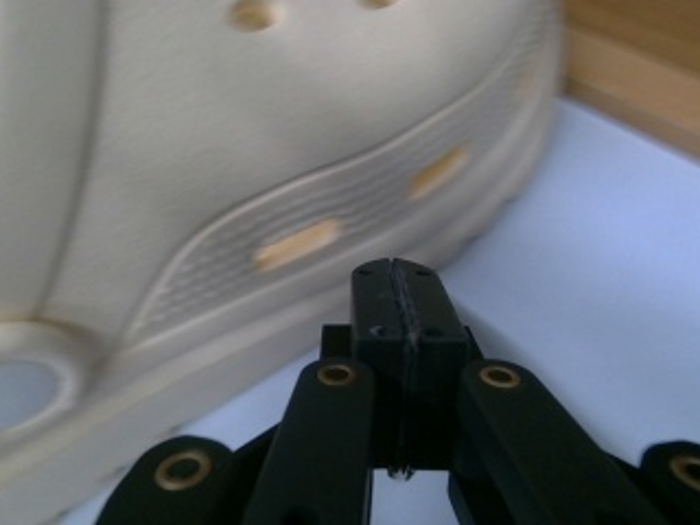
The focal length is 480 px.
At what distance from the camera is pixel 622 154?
14.5 cm

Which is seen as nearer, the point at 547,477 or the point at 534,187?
the point at 547,477

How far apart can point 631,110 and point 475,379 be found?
4.72 inches

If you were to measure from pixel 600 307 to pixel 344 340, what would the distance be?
77 millimetres

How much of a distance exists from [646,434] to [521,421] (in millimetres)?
74

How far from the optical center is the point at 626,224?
135mm

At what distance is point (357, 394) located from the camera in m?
0.066

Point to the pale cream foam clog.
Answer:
[152, 165]

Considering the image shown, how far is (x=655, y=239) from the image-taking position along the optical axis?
0.132 meters

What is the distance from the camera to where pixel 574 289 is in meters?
0.129

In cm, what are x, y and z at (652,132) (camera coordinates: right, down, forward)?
(9.2, -4.0, 14.5)

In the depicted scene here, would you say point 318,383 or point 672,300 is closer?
point 318,383

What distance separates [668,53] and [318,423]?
167 mm

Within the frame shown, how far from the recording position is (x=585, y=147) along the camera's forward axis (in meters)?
0.148

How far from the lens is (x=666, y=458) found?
5.7 centimetres

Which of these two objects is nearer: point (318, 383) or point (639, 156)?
point (318, 383)

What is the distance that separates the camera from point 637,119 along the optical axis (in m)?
0.145

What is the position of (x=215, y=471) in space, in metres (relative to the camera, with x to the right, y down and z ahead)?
(-0.016, 0.025, 0.056)
